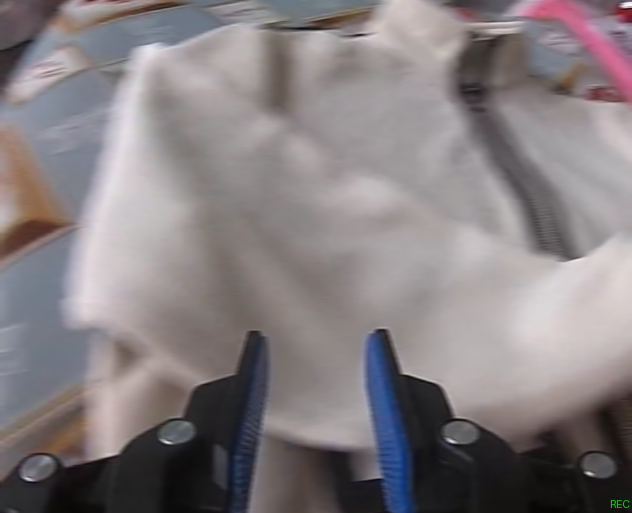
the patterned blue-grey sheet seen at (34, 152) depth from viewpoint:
22.9 cm.
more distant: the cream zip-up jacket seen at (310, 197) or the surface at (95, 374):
The cream zip-up jacket seen at (310, 197).
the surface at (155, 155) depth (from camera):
21.2 cm.
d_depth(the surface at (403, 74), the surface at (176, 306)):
20.4 cm.
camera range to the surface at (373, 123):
31.2 cm.
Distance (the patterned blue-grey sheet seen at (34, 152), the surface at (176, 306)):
15.4 cm.
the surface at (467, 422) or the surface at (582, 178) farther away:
The surface at (582, 178).
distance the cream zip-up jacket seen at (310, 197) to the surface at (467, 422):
17.3 cm.
